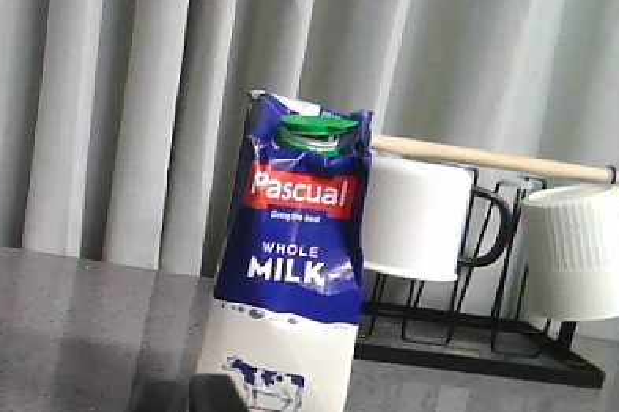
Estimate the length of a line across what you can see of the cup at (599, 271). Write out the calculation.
Physical size ≈ 10.5 cm
Opposite edges: (596, 187), (602, 318)
Size in pixels = √((602 − 596)² + (318 − 187)²) = 131 px
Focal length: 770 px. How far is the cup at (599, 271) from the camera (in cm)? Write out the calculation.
Depth = focal length × physical size ÷ size in pixels = 770 × 10.5 ÷ 131 = 61.7 cm
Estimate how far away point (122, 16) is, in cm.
74.9
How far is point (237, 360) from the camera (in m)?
0.36
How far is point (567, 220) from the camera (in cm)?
61.4
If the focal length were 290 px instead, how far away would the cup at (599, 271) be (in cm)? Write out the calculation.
Depth = focal length × physical size ÷ size in pixels = 290 × 10.5 ÷ 131 = 23.2 cm
